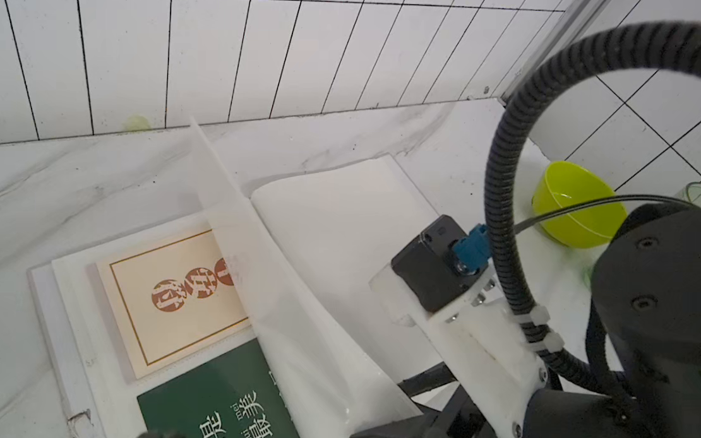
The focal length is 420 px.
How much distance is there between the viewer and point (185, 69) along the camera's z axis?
1.392ft

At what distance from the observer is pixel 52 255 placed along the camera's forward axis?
30.9 centimetres

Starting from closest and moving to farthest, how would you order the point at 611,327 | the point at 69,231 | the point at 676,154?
1. the point at 611,327
2. the point at 69,231
3. the point at 676,154

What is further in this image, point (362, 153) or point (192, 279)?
point (362, 153)

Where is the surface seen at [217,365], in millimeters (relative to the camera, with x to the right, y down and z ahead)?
(-103, 106, 317)

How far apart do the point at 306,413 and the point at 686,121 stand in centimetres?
60.4

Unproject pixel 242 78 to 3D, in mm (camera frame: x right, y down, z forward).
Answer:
(-126, -152, 472)

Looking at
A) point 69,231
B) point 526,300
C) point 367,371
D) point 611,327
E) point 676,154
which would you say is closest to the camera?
point 611,327

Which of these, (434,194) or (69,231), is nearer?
(69,231)

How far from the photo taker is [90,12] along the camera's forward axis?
13.13 inches

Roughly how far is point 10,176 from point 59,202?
1.97 inches

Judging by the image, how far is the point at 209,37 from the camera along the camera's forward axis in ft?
1.36

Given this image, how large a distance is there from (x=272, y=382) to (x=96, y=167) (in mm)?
248

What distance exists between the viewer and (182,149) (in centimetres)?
42.4

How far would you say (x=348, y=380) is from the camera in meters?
0.25

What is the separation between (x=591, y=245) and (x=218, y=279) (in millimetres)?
445

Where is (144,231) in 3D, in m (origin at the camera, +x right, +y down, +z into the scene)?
(-0.182, 0.011, 0.351)

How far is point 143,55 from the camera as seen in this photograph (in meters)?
0.39

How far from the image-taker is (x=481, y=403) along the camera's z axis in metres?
0.20

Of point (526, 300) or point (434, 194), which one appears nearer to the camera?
point (526, 300)

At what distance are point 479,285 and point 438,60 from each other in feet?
1.62

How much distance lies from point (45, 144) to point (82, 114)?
5.1 centimetres

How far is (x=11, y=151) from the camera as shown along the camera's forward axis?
13.47 inches
